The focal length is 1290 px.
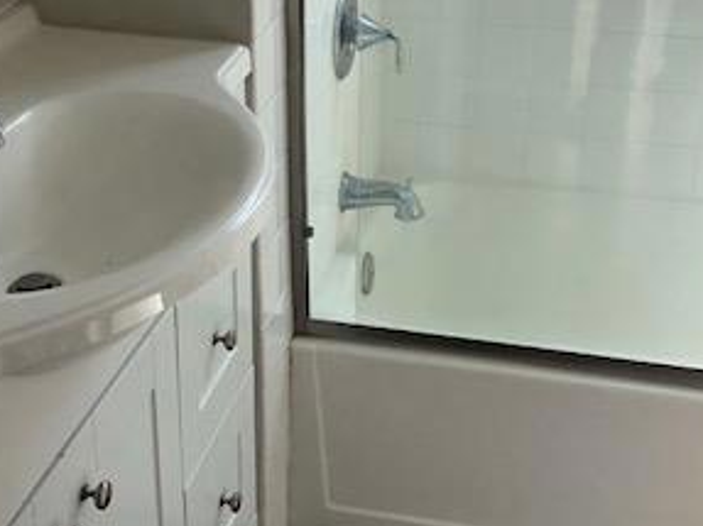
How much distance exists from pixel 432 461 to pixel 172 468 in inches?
25.1

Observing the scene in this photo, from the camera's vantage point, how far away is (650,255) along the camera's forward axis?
2.38 m

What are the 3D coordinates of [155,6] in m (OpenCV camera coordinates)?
(-0.27, -0.35, 1.73)

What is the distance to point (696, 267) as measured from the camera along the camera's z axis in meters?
2.35

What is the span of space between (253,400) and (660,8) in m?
1.10

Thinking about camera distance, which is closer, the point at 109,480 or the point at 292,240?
the point at 109,480

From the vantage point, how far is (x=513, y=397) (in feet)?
6.62

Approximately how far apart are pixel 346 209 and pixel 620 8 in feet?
2.17

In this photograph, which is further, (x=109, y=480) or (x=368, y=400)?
(x=368, y=400)

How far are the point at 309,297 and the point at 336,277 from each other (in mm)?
112

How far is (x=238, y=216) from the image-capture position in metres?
1.20

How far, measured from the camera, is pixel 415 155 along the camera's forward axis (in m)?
2.47

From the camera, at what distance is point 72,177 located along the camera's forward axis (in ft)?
4.94

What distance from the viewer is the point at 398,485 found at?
215 centimetres

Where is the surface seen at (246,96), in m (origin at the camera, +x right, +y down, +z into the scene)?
(-0.14, -0.23, 1.74)

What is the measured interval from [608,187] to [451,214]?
0.99 ft

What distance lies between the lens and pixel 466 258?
2.38 m

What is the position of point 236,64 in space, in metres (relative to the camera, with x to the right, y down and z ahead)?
(-0.15, -0.26, 1.67)

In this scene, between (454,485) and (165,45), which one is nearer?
(165,45)

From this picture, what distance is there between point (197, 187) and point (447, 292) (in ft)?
2.95

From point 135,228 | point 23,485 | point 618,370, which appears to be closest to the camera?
point 23,485

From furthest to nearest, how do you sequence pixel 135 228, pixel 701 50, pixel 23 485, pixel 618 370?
pixel 701 50
pixel 618 370
pixel 135 228
pixel 23 485

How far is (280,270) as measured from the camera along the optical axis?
199 centimetres
